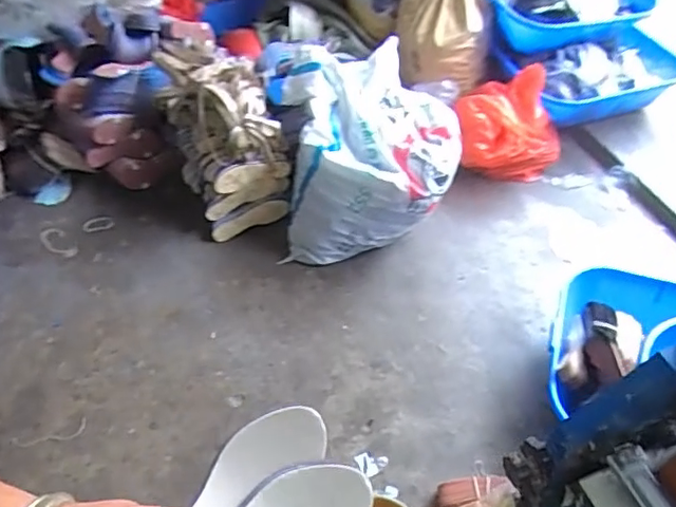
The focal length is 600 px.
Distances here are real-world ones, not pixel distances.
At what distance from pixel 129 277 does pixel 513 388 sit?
111.8 centimetres

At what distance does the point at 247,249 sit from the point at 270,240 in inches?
3.07

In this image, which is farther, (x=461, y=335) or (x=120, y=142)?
(x=120, y=142)

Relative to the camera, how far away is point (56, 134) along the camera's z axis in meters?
2.054

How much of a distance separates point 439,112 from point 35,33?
134.5 centimetres

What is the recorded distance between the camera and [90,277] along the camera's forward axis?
1745 millimetres

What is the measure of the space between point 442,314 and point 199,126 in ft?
3.073

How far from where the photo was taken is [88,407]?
4.829 feet

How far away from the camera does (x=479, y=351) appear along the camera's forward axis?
1.575 metres

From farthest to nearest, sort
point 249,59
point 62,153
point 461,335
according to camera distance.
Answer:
point 249,59 → point 62,153 → point 461,335

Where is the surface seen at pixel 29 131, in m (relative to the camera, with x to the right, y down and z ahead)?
(-1.046, -0.413, 2.032)

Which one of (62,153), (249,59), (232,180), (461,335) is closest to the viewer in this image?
(461,335)

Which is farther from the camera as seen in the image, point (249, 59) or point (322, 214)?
point (249, 59)

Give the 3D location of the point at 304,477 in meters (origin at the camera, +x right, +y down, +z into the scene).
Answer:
(-0.025, 0.170, 0.450)

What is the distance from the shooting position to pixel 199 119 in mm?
1843

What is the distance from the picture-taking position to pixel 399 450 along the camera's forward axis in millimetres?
1415

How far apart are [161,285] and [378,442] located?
77.4cm

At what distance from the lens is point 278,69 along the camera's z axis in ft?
6.367

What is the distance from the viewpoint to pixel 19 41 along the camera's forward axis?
6.520 ft

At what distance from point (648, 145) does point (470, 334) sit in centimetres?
115.6

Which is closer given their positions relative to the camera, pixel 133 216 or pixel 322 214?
pixel 322 214

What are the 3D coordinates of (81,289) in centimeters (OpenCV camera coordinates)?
(-74.2, 10.6, 172.9)

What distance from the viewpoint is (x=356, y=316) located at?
165.8 centimetres
